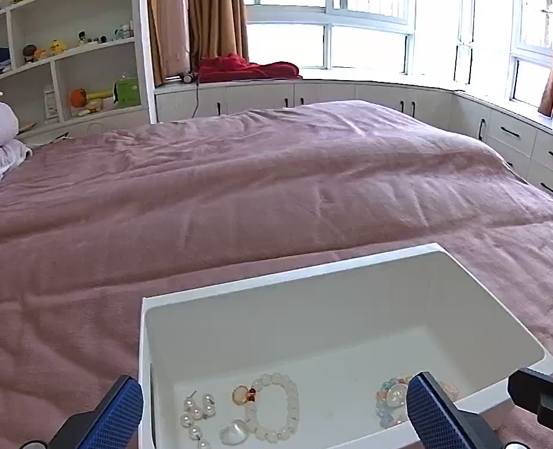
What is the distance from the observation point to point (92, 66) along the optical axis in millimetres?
1273

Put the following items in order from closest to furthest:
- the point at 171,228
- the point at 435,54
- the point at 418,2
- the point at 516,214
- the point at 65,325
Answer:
1. the point at 65,325
2. the point at 171,228
3. the point at 516,214
4. the point at 418,2
5. the point at 435,54

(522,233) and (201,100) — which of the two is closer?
(522,233)

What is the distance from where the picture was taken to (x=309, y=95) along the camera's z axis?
6.094ft

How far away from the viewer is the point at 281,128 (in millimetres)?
1079

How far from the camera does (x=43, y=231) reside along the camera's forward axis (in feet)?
1.799

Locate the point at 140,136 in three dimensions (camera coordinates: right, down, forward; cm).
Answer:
(-46.1, -31.4, 114.9)

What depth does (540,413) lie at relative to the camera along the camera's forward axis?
9.8cm

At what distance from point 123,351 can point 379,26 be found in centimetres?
272.2

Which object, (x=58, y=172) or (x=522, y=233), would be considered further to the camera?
(x=58, y=172)

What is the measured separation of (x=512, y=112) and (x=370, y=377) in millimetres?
1889

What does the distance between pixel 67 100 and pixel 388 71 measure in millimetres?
2192

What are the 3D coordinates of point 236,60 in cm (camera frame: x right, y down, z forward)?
(-21.2, -91.6, 183.8)

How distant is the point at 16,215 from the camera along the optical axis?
0.580 m

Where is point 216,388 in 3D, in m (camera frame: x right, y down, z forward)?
(-0.057, 0.154, 0.312)

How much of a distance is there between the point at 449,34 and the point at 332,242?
286.6 centimetres

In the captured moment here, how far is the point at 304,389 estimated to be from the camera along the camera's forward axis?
0.308 m

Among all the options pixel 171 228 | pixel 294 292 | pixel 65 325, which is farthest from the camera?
pixel 171 228

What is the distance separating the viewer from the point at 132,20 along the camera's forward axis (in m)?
1.180

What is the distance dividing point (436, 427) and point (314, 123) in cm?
110.6

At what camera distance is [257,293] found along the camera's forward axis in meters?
0.295

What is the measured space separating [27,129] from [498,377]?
1.769m
